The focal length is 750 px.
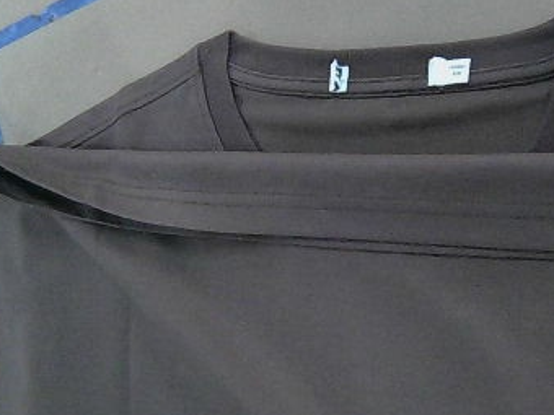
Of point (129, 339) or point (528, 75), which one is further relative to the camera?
point (129, 339)

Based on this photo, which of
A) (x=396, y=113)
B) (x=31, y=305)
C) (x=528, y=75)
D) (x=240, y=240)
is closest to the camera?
(x=528, y=75)

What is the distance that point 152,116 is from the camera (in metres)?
0.409

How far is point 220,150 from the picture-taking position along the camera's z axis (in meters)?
0.390

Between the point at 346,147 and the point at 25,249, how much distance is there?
0.202 m

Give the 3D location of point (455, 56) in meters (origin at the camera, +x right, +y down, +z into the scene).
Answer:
(0.082, -0.070, 0.342)

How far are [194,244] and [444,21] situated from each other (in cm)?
16.7

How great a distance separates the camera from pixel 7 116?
454 millimetres

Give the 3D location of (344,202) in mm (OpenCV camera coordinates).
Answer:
(33, -2, 363)

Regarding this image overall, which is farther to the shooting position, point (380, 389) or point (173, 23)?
point (173, 23)

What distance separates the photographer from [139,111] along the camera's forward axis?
41.3 cm

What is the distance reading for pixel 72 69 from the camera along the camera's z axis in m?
0.434

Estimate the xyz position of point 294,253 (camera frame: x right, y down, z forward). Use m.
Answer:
(0.009, 0.023, 0.374)

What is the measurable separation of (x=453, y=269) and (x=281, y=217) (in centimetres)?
8.9

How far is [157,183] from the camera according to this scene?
40.3cm

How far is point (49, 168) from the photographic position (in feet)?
1.421

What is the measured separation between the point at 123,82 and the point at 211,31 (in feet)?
0.193

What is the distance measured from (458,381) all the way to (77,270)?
0.717 feet

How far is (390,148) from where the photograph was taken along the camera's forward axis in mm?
357

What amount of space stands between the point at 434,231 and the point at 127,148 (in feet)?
0.570

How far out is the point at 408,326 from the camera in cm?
35.0

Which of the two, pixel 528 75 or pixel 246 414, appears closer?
pixel 528 75

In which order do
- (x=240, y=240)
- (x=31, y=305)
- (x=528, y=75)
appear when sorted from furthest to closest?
(x=31, y=305) → (x=240, y=240) → (x=528, y=75)
